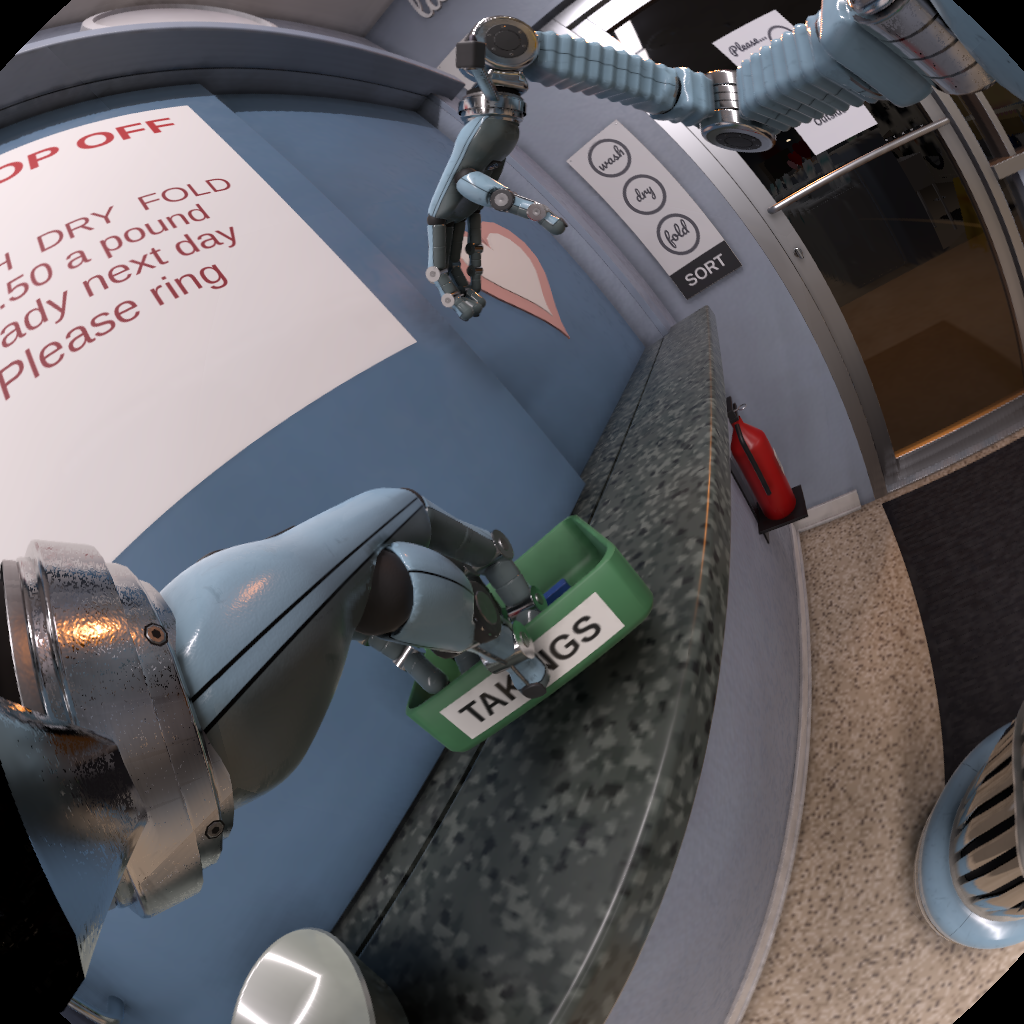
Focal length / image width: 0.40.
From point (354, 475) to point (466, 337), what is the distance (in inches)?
11.62

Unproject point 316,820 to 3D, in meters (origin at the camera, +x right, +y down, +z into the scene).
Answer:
(-0.127, 0.200, 0.189)

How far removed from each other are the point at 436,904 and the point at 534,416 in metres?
0.531

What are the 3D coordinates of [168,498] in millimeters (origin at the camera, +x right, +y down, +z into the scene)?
(-224, -9, 199)

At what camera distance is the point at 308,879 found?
16.4 cm

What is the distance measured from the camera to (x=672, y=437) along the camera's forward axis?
444 mm

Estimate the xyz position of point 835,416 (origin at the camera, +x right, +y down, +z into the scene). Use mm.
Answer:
(1161, -343, 1111)

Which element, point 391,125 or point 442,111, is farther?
point 442,111

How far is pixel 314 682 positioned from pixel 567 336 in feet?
2.448

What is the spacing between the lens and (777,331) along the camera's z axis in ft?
3.462

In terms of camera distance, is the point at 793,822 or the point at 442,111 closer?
the point at 793,822

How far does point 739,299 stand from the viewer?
41.53 inches

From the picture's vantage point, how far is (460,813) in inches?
8.23

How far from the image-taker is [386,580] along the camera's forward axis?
0.331 feet

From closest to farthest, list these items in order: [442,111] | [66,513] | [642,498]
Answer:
[66,513]
[642,498]
[442,111]

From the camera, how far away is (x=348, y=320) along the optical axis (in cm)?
34.7

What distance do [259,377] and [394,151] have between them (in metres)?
0.722

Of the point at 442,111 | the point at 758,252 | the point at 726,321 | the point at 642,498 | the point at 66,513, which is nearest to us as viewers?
the point at 66,513

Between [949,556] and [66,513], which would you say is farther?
[949,556]

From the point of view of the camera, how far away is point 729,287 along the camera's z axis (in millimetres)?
1046

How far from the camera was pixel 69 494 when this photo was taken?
0.483 ft

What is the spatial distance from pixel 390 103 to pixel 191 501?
1.202 m

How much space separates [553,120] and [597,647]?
152.5cm
